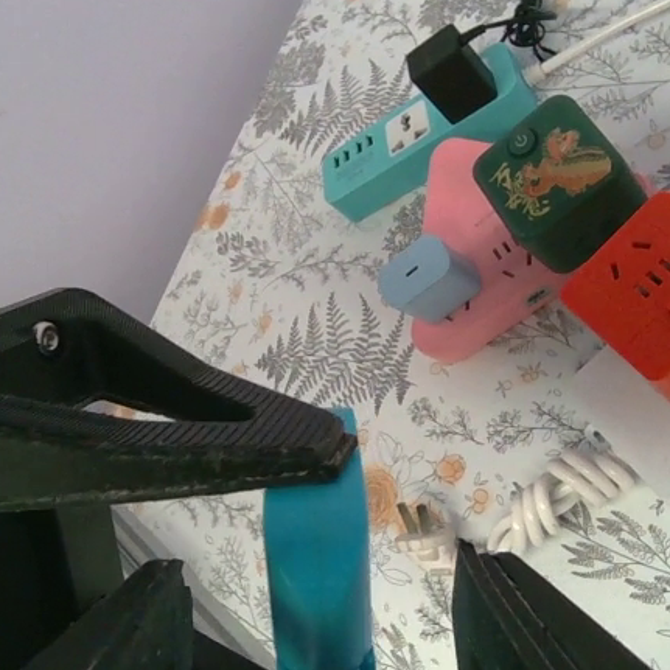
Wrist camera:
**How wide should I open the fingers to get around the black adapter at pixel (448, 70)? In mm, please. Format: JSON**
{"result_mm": 37}

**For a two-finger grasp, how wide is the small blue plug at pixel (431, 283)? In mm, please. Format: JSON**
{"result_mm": 44}

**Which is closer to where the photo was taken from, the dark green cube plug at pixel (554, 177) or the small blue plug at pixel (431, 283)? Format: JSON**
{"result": "dark green cube plug"}

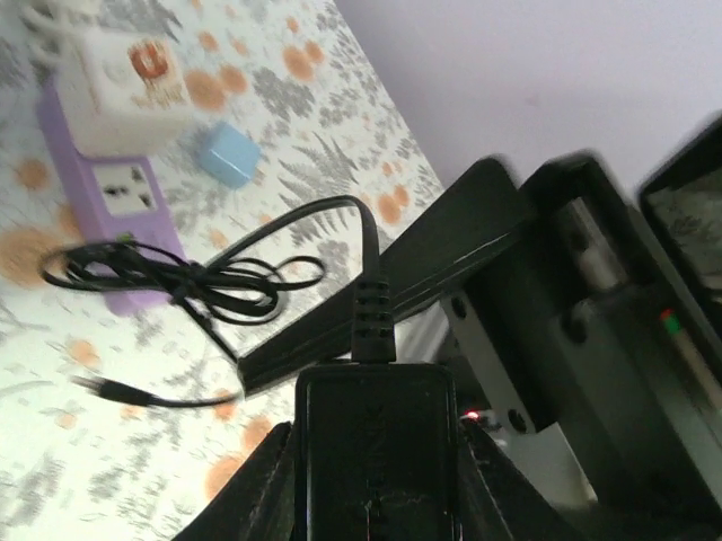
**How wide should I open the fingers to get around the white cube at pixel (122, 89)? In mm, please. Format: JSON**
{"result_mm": 76}

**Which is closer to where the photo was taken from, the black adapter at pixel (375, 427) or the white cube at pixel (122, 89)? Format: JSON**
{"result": "black adapter"}

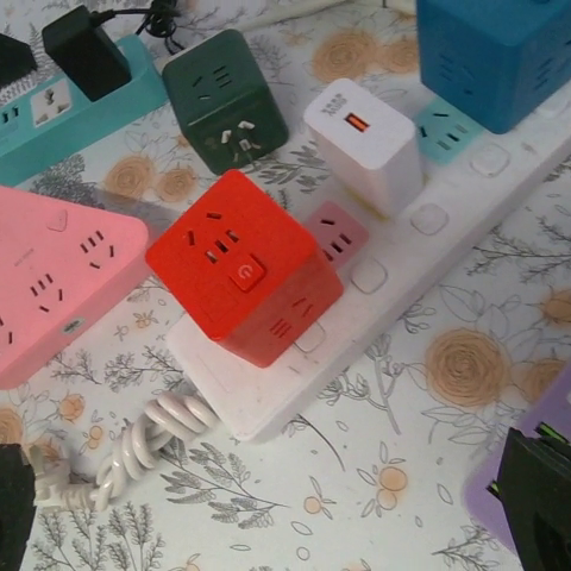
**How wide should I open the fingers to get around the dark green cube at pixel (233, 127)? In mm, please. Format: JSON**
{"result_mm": 55}

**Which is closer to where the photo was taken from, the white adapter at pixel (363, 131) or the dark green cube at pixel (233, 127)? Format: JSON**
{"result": "white adapter"}

